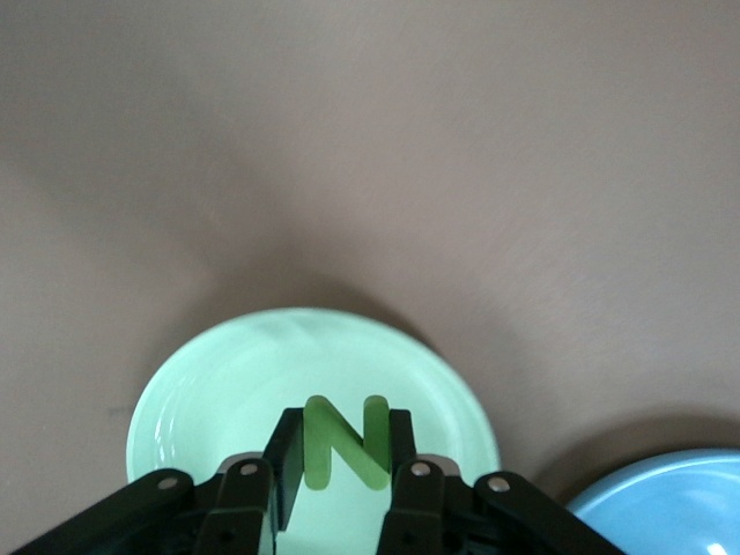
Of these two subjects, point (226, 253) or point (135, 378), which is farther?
point (135, 378)

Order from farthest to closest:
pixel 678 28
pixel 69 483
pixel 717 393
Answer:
pixel 69 483, pixel 717 393, pixel 678 28

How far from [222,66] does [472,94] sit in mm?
118

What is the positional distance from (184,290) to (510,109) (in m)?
0.189

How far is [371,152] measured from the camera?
0.713ft

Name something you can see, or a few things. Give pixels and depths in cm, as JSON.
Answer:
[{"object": "pale green round plate", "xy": [207, 382], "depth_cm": 24.1}]

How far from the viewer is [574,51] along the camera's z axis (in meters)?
0.202

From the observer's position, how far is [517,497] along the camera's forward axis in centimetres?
10.5

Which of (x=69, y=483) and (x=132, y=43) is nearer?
(x=132, y=43)

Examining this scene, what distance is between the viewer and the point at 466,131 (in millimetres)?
213

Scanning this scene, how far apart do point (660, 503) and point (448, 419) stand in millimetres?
136

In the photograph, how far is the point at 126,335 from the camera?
0.249 m

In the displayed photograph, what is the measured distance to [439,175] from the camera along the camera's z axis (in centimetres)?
21.9

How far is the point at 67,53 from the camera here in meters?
0.211

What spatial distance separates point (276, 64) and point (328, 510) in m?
0.246

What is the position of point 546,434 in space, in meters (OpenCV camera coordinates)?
(0.098, 0.086, 0.253)

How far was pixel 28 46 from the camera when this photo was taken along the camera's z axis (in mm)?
211

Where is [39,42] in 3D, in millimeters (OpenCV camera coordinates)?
(-158, -114, 211)
